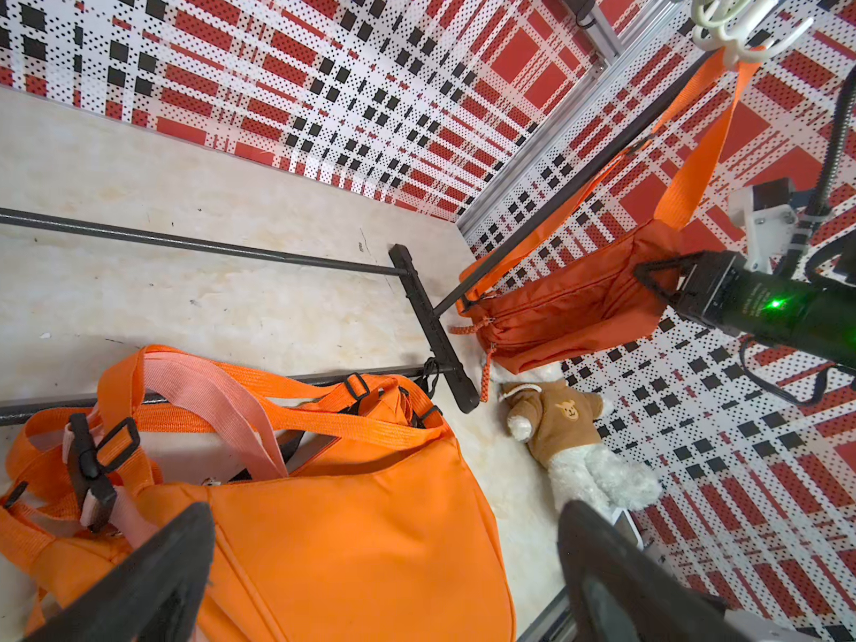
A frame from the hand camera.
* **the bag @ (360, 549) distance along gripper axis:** 9.7 centimeters.
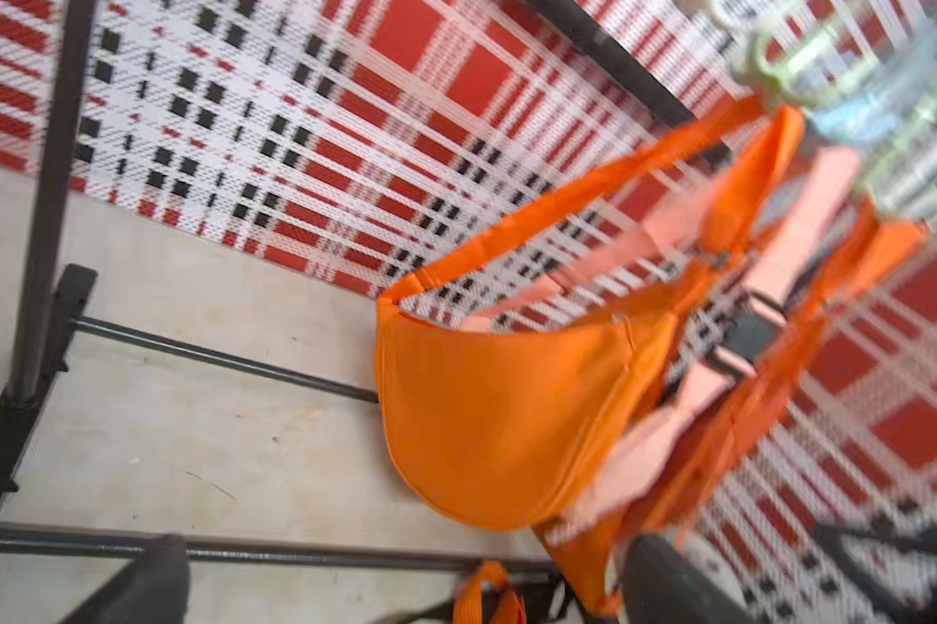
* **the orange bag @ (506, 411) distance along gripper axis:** 26.9 centimeters.
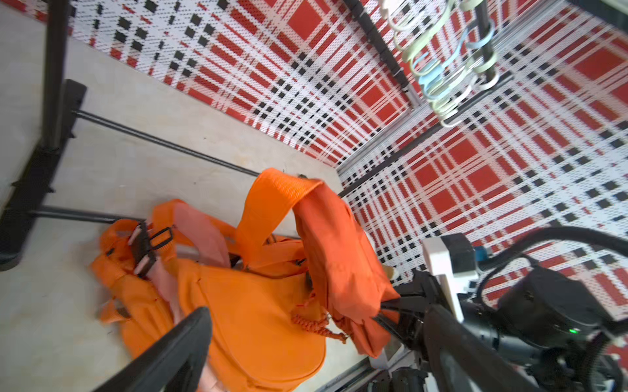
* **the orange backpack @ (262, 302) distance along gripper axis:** 17.7 centimeters.
